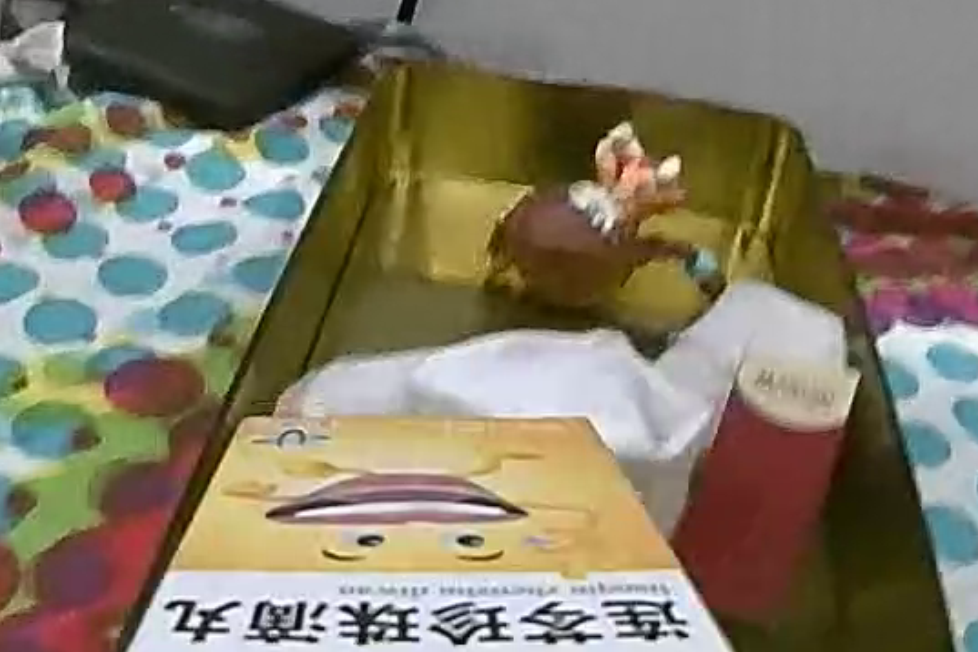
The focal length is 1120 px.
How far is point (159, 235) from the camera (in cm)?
39.8
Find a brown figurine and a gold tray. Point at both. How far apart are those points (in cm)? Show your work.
Brown figurine: pixel (578, 239), depth ≈ 35.1 cm
Gold tray: pixel (445, 150), depth ≈ 42.7 cm
Offset across the image ≈ 5.8 cm
Depth offset = 42.7 − 35.1 = 7.6 cm
Distance = √(offset across the image² + depth offset²) = √(5.8² + 7.6²) = 9.6 cm
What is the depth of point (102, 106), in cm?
44.9
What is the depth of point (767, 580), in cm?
24.5
